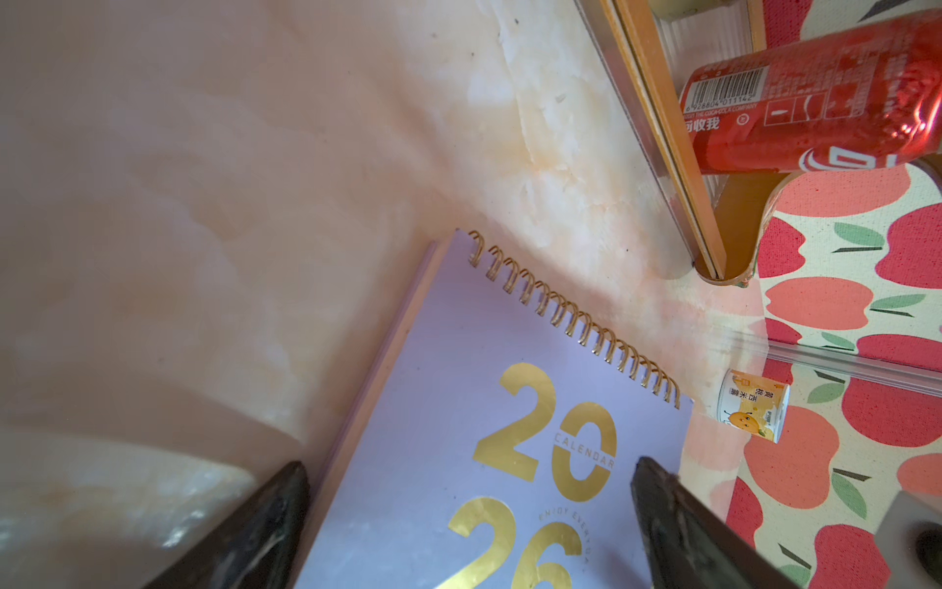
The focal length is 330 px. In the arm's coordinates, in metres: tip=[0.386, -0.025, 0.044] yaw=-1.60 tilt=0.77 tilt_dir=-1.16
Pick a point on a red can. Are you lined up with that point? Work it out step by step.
Red can: at (829, 103)
Where the gripper would land if it went straight down: (437, 451)
Error right in the image ≈ 0.193 m
Error up in the image ≈ 0.122 m
Image right, in the arm's axes = (cos(yaw), sin(yaw)) = (cos(-1.60), sin(-1.60)) = (-0.029, -1.000)
Image up, in the arm's axes = (-sin(yaw), cos(yaw)) = (1.000, -0.029)
Move = error right * image right + error up * image up = 0.193 * (-0.029, -1.000) + 0.122 * (1.000, -0.029) = (0.116, -0.197) m
Target = tip + move = (0.386, -0.025) + (0.116, -0.197) = (0.502, -0.222) m
Length of the move = sqrt(0.116^2 + (-0.197)^2) = 0.229 m
Lined up (within 0.02 m)? 0.229 >= 0.02, so no
